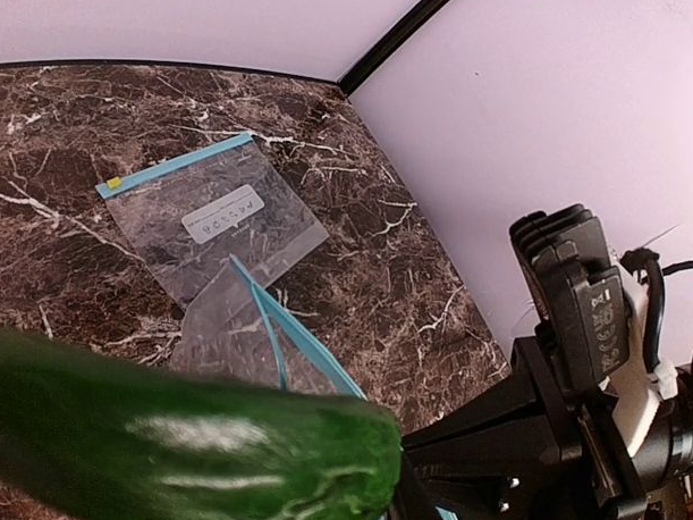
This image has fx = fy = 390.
what is distance of the spare bag at pixel (216, 211) to the camera
401 millimeters or so.
Which of the spot at pixel (382, 60) and the spot at pixel (640, 119) is the camera farther from?
The spot at pixel (382, 60) is more distant.
Work out how far the spot at pixel (195, 460) is from the camera's viewpoint.
Maybe 60 millimeters.
Who's closer to the camera, the spot at pixel (576, 131) or the spot at pixel (48, 187)?
It's the spot at pixel (48, 187).
